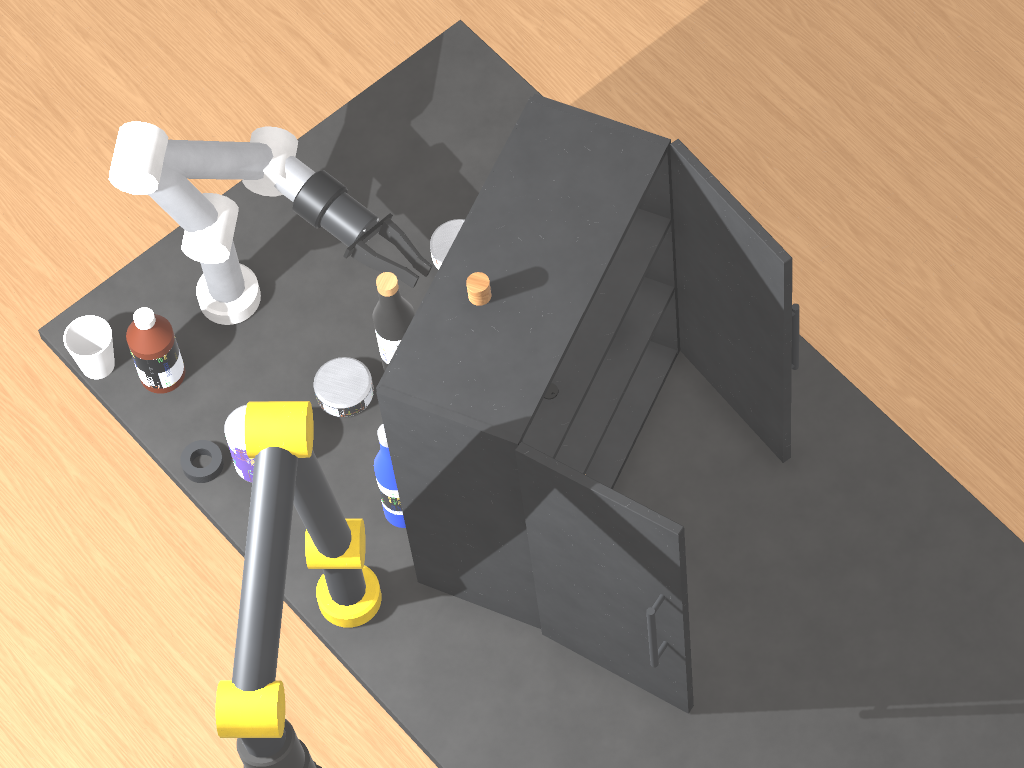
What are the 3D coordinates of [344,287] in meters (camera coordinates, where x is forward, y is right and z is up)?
(4.838, -0.249, 0.143)

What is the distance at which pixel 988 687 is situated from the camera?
4451 mm

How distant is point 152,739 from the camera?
533.5 cm

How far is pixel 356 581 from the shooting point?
4493 millimetres

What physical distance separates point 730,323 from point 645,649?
471mm

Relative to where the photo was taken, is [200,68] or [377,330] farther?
[200,68]

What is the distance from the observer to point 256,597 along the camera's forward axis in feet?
12.75

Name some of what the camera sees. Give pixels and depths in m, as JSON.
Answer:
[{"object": "bottle", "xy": [155, 351], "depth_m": 4.670}, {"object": "can", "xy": [343, 387], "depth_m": 4.714}]

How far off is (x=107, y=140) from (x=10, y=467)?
0.68 metres

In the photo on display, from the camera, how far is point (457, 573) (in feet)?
14.77

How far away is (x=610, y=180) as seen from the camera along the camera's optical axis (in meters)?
4.25

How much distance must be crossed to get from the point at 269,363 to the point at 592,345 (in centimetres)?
64.7

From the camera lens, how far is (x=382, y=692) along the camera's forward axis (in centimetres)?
451.1

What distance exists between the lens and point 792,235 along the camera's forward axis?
5722 millimetres

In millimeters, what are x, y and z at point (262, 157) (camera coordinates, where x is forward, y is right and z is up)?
(4704, -360, 327)

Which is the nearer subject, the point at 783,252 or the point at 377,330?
the point at 783,252

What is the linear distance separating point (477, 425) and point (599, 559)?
0.26 metres

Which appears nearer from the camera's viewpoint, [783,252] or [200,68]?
[783,252]
